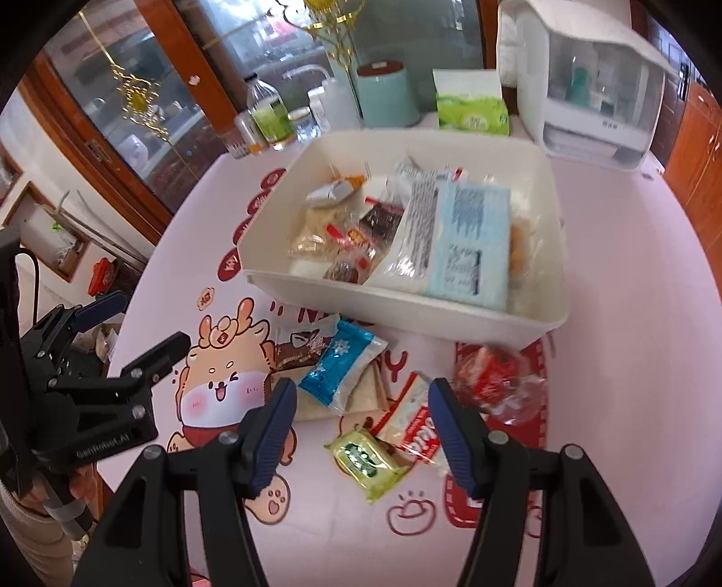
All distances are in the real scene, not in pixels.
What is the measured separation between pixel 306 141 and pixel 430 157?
32.9 cm

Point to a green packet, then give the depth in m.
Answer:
[366, 456], 0.216 m

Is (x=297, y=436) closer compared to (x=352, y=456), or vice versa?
(x=352, y=456)

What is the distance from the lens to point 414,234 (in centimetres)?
22.6

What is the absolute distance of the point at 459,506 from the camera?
0.188 m

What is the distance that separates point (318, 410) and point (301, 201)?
0.260 metres

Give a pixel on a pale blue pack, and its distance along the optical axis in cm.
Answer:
[469,239], 22.6 cm

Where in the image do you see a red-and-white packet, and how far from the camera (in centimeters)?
(415, 425), 21.8 centimeters

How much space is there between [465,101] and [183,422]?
2.154 ft

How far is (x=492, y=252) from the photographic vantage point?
22.0 cm

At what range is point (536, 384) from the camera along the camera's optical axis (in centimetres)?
20.3

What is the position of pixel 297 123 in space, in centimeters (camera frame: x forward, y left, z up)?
(47.2, 13.7, 39.5)

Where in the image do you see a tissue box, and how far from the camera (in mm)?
[472,113], 350 mm

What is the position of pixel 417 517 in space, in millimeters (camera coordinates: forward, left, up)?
(192, -50, -184)

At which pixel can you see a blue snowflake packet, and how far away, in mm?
(343, 366), 236 mm

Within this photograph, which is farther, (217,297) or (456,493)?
(217,297)

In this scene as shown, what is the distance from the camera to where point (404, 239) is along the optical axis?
22.4 cm

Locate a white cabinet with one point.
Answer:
[596,90]

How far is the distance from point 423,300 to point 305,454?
0.187 metres

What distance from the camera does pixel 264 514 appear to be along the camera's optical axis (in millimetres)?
220

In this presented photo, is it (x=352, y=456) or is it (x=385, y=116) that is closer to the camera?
(x=352, y=456)

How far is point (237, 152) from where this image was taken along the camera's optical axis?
555 millimetres

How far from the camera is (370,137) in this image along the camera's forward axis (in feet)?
1.043
